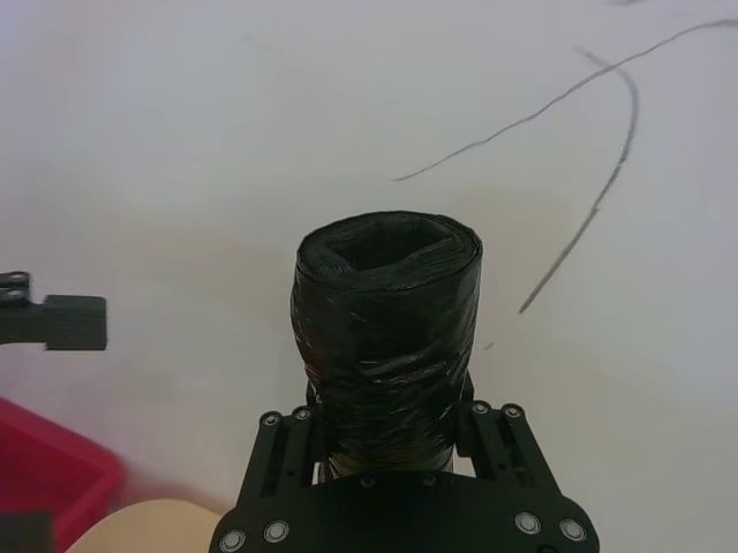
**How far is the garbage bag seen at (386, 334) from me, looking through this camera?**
0.110 metres

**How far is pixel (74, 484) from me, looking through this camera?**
0.350 metres

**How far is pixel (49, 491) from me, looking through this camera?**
0.365 metres

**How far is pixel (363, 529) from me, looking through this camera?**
0.096 metres

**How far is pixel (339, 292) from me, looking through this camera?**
0.104 metres

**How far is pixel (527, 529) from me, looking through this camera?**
0.093 metres

